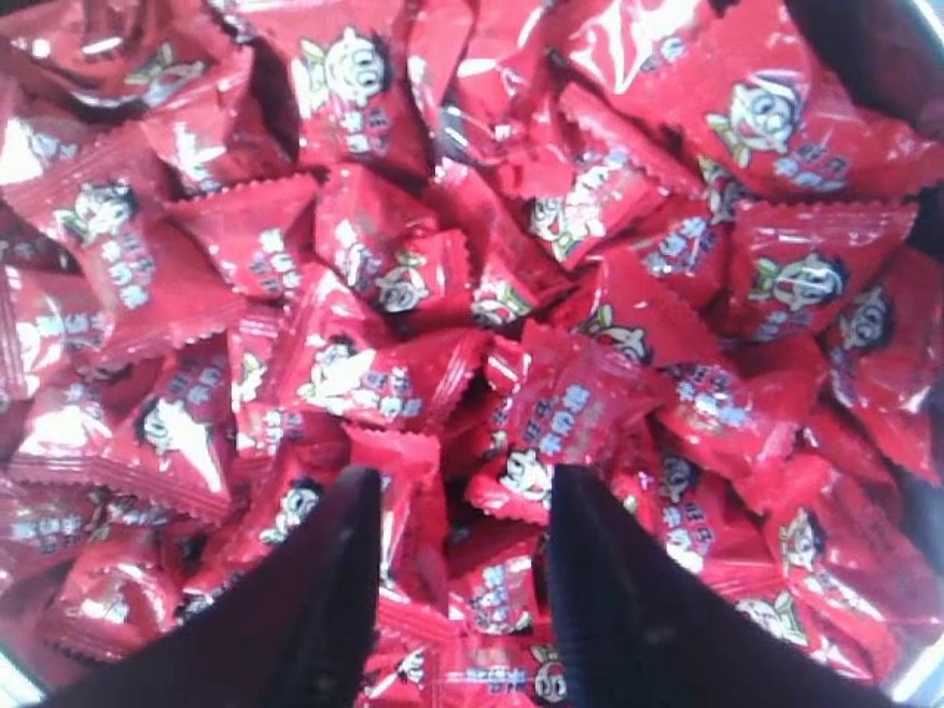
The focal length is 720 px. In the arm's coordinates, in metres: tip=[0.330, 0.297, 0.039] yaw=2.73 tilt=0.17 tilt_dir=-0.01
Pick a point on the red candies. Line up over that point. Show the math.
Red candies: at (400, 282)
Spot straight below the gripper: (492, 408)
Error right in the picture ≈ -0.020 m
Error up in the picture ≈ 0.026 m
Picture right, in the arm's axes = (cos(yaw), sin(yaw)) = (cos(2.73), sin(2.73)) = (-0.916, 0.400)
Picture up, in the arm's axes = (-sin(yaw), cos(yaw)) = (-0.400, -0.916)
Move = error right × picture right + error up × picture up = -0.020 × (-0.916, 0.400) + 0.026 × (-0.400, -0.916) = (0.008, -0.032) m
Target = tip + move = (0.330, 0.297) + (0.008, -0.032) = (0.338, 0.265) m
Distance to move = √(0.008² + (-0.032)²) = 0.033 m
Lined up to begin with (within 0.02 m)? 0.033 ≥ 0.02, so no
